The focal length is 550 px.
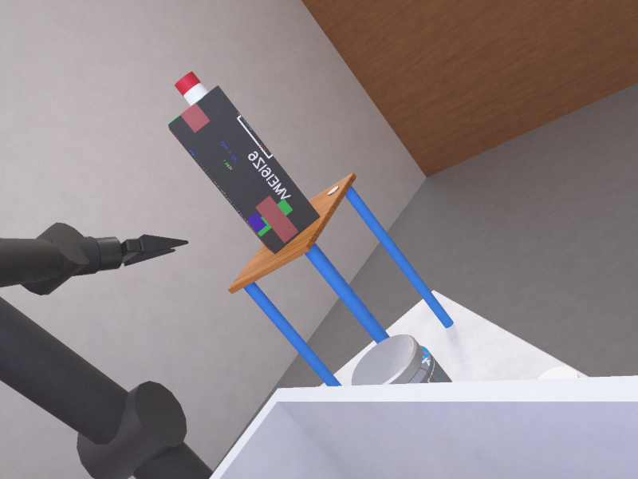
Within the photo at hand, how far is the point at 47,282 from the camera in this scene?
95.3 cm

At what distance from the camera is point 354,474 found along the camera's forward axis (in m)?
0.430

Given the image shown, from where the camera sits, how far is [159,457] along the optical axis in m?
0.680

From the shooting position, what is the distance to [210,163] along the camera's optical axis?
61.8 centimetres

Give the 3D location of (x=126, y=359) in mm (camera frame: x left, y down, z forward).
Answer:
(927, 578, 2665)

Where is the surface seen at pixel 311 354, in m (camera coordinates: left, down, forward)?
(0.009, 0.143, 0.694)

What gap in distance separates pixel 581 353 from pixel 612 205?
897mm

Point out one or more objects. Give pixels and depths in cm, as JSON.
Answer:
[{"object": "box", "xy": [243, 169], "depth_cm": 62.8}]

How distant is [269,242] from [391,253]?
196mm

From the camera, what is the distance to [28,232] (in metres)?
2.540

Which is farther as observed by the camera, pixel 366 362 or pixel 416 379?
pixel 366 362

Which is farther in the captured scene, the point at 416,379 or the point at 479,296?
the point at 479,296

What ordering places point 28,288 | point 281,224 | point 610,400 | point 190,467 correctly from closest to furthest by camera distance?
point 610,400 < point 281,224 < point 190,467 < point 28,288

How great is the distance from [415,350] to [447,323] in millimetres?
293

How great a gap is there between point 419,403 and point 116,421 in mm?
470

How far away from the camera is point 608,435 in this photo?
239 millimetres

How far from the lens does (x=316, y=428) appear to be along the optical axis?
414mm

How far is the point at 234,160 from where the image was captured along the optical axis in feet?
2.048
